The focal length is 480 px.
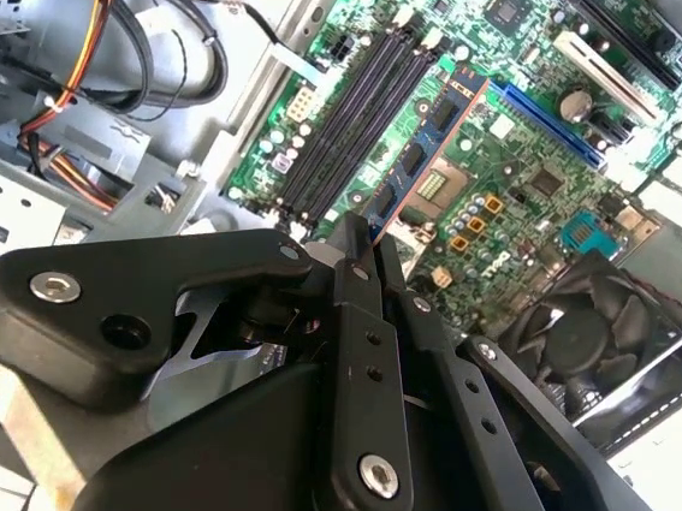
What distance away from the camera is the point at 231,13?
0.285 metres

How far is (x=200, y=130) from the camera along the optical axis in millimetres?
324

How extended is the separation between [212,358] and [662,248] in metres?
0.306

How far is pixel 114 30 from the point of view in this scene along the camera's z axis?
0.285 meters

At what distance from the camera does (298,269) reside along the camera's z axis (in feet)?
0.346

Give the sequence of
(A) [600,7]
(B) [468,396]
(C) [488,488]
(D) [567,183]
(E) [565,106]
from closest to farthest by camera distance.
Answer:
(C) [488,488] < (B) [468,396] < (A) [600,7] < (E) [565,106] < (D) [567,183]

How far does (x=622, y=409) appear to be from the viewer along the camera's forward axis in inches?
9.72

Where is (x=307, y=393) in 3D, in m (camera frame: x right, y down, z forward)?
(-0.006, 0.023, 0.080)

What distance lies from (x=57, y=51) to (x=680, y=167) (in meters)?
0.412

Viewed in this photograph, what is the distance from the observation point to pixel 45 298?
67mm

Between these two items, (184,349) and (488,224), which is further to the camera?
(488,224)

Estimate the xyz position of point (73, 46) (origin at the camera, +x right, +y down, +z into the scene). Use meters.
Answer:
(-0.163, -0.128, 0.290)

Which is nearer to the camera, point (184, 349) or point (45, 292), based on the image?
point (45, 292)

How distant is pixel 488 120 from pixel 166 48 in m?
0.209

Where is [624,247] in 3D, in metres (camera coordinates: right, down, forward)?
(0.195, -0.006, 0.324)

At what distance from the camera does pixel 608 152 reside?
0.317 m

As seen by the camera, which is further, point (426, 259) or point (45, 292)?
point (426, 259)

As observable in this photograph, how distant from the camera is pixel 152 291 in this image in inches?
3.08

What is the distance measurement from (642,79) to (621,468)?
0.233 m

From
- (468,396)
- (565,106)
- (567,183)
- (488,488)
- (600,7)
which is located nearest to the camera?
(488,488)

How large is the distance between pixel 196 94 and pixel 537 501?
30.8cm

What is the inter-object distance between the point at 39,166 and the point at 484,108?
266 millimetres

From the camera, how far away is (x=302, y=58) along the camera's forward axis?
0.948 ft
